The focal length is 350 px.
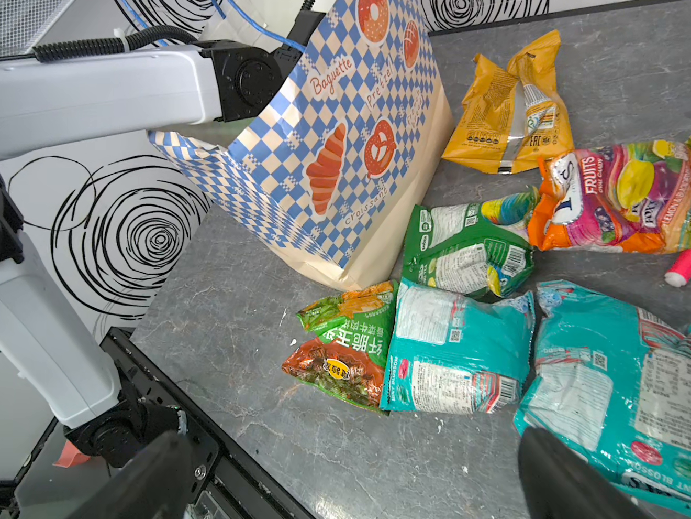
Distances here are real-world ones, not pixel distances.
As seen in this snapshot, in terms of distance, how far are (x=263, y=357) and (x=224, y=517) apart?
174mm

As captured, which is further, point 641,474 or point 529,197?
point 529,197

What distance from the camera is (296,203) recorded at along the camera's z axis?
0.291 m

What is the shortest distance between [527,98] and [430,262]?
0.727 feet

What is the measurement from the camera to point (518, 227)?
1.166 ft

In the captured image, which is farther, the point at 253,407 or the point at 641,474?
the point at 253,407

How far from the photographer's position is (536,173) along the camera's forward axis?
16.59 inches

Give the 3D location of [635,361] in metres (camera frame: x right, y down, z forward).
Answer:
(0.221, 0.072, 0.264)

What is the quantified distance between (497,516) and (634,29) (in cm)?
56.1

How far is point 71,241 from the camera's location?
641 millimetres

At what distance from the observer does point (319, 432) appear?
1.372 ft

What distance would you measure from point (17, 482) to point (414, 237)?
2.620 ft

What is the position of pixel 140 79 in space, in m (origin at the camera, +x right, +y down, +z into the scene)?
(-0.164, -0.136, 0.281)

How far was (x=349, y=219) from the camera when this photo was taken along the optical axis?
0.350 meters

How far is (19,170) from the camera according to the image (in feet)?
1.861

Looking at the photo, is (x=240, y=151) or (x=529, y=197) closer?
(x=240, y=151)

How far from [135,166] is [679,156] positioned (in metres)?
0.816

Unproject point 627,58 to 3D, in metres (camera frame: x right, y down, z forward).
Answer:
(0.356, -0.238, 0.425)

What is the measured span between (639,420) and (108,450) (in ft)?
1.708

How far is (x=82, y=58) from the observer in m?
0.265

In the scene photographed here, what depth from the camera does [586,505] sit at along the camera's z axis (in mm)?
70

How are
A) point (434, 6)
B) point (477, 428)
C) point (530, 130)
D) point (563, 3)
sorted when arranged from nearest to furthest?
1. point (477, 428)
2. point (530, 130)
3. point (563, 3)
4. point (434, 6)

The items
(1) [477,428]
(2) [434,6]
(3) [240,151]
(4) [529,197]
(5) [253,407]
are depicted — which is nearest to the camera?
(3) [240,151]
